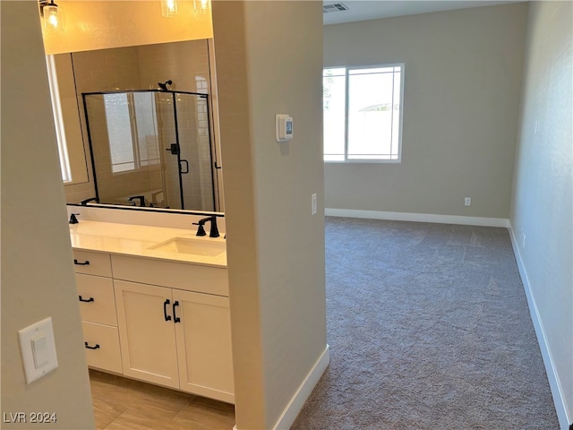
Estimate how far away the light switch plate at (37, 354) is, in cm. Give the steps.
Endpoints: (34, 323), (43, 376)
True size: about 9.9 cm
Size in pixels = sqrt((43 - 34)^2 + (376 - 323)^2) = 54 px
Focal length: about 410 px
Distance = focal length * true size / size in pixels = 410 * 9.9 / 54 = 75.2 cm
